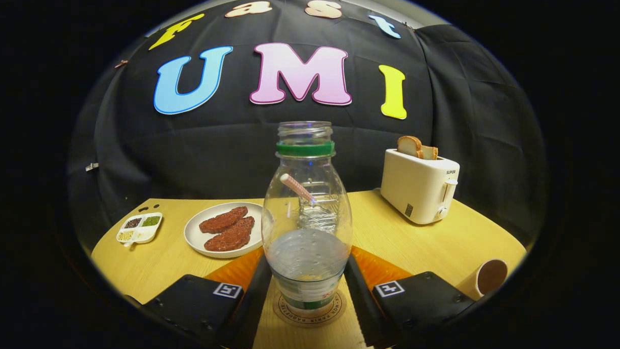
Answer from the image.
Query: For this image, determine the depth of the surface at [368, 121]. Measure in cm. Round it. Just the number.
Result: 56
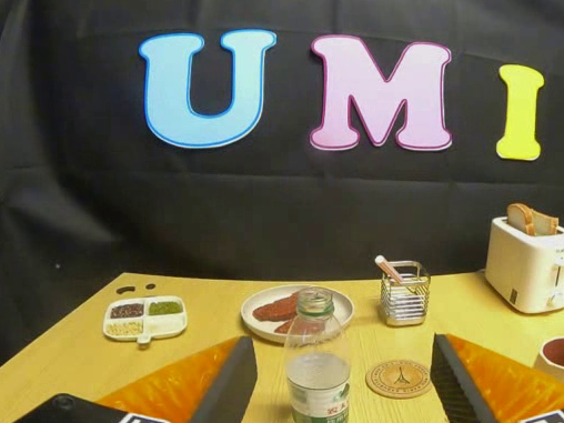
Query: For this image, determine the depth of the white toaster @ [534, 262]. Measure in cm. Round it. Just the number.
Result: 50
